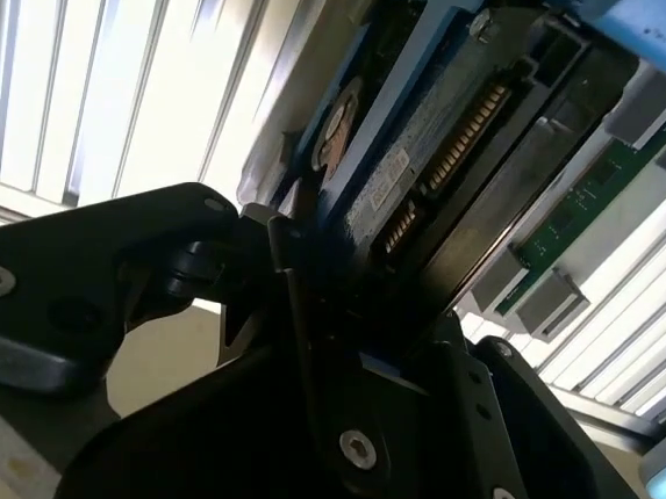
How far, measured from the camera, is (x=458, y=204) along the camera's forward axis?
0.10 m

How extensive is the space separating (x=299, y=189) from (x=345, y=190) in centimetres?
3.7

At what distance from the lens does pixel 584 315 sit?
0.30 meters

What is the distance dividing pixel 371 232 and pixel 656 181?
0.20 m

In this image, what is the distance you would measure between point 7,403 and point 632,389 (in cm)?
39.0

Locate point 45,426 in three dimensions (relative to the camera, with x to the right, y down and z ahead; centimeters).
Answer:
(-3.8, 2.4, 6.0)

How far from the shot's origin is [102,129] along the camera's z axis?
0.750ft

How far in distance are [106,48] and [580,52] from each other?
203 millimetres

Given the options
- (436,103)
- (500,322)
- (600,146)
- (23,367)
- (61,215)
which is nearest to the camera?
(23,367)

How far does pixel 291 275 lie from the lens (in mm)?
98

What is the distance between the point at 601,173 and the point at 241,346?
20.3 cm

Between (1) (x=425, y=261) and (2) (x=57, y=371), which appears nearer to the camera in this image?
(2) (x=57, y=371)

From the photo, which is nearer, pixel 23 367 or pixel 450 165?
pixel 23 367

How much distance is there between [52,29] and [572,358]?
358mm

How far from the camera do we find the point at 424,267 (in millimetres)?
103

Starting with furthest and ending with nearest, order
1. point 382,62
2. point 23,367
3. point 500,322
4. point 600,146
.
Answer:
point 500,322 → point 600,146 → point 382,62 → point 23,367

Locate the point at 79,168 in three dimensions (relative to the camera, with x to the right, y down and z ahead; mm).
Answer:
(-135, -43, 240)

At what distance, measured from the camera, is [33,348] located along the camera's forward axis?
6.1 centimetres

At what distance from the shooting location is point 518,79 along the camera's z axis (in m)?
0.09

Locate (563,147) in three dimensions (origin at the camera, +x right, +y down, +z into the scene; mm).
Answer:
(44, -20, 89)

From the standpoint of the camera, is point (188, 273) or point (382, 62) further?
point (382, 62)

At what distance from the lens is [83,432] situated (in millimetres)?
62

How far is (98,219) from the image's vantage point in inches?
3.39
